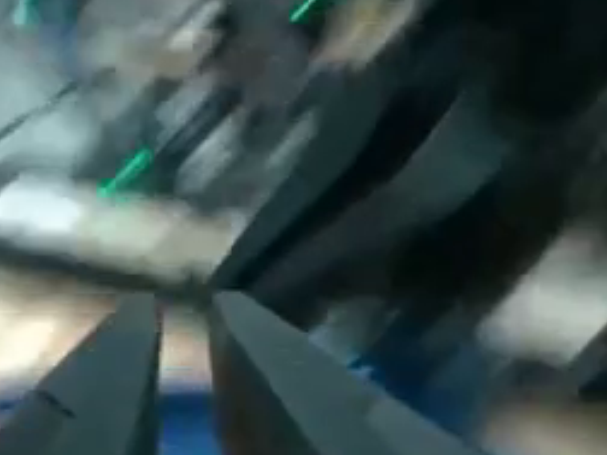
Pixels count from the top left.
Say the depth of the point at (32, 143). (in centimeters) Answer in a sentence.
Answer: The point at (32, 143) appears at a camera distance of 333.8 centimeters.
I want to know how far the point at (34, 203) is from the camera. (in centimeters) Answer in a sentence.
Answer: Relative to the camera, the point at (34, 203) sits at a depth of 73.5 centimeters.
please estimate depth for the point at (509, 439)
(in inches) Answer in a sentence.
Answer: The camera sees the point at (509, 439) at a depth of 21.8 inches.
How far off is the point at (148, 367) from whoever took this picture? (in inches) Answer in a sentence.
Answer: The range from the camera to the point at (148, 367) is 3.1 inches.
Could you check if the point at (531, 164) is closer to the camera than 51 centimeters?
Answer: yes
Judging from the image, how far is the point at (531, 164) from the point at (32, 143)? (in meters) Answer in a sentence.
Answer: The actual distance between the point at (531, 164) and the point at (32, 143) is close to 3.385 meters.
